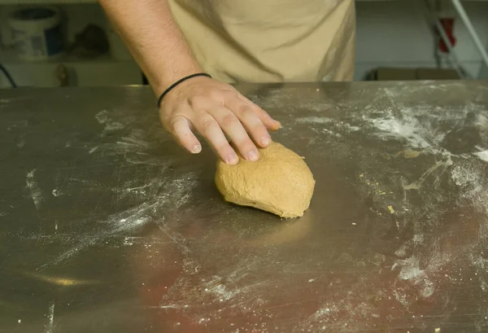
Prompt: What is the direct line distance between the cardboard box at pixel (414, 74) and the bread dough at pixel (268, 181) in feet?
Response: 3.0 feet.

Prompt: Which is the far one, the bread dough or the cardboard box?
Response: The cardboard box.

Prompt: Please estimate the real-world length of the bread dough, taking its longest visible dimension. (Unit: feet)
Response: 0.5 feet.

